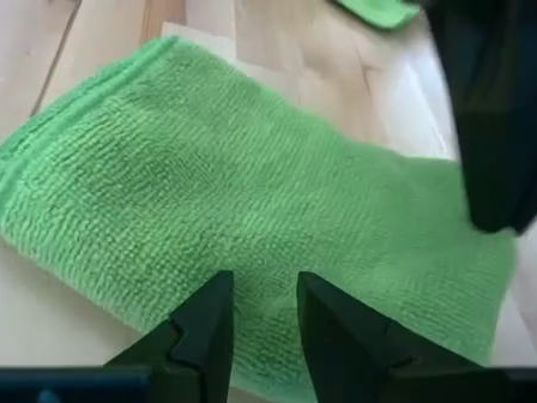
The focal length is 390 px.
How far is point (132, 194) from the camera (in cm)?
11.8
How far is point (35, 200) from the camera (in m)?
0.11
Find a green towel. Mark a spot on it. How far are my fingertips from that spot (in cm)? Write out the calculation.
Where the fingertips would meet: at (266, 287), depth ≈ 11.0 cm
Green towel: at (173, 179), depth ≈ 12.6 cm
Ahead = object depth - fingertip depth = 12.6 - 11.0 = 1.6 cm
Right of the fingertips ≈ -2.9 cm
Down from the fingertips ≈ -3.2 cm
Total distance = sqrt(ahead^2 + right^2 + down^2) = sqrt(1.6^2 + (-2.9)^2 + (-3.2)^2) = 4.6 cm
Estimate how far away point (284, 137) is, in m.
0.16
